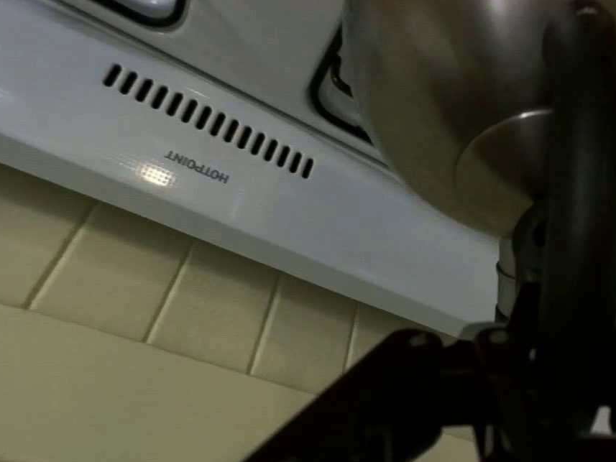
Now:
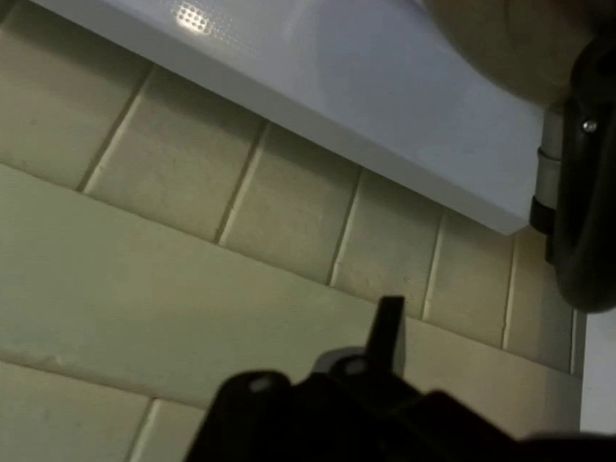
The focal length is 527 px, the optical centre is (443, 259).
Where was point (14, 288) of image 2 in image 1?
[97, 426]
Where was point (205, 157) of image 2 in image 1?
[235, 307]
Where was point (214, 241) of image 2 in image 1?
[246, 374]
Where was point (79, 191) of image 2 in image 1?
[142, 344]
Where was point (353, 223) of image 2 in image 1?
[354, 348]
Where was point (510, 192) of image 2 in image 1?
[479, 311]
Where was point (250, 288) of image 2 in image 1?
[277, 410]
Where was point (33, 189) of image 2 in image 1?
[110, 345]
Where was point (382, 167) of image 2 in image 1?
[378, 302]
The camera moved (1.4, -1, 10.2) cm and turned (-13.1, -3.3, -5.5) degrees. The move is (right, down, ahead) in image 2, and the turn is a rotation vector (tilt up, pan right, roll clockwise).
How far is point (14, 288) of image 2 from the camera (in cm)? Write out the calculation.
Same point in image 1: (97, 426)
Lens distortion: small
Corrected for the turn = (97, 426) rotated by (13.1, 3.3, 5.5) degrees = (143, 267)
Shift in x = 143 − 14 = 129 px
Pixels from centre = 143 − 443 = -300 px
Depth = (focal length × move right − pixels from centre × move ahead) ÷ shift = (527 × 1.4 − (-300) × 10.2) ÷ 129 = (737.8 − (-3060)) ÷ 129 = 3797.8 ÷ 129 = 29.4 cm
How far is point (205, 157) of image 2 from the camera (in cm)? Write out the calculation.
Same point in image 1: (235, 307)
Lens distortion: small
Corrected for the turn = (235, 307) rotated by (13.1, 3.3, 5.5) degrees = (270, 168)
Shift in x = 270 − 205 = 65 px
Pixels from centre = 270 − 443 = -173 px
Depth = (focal length × move right − pixels from centre × move ahead) ÷ shift = (527 × 1.4 − (-173) × 10.2) ÷ 65 = (737.8 − (-1764.6)) ÷ 65 = 2502.4 ÷ 65 = 38.5 cm
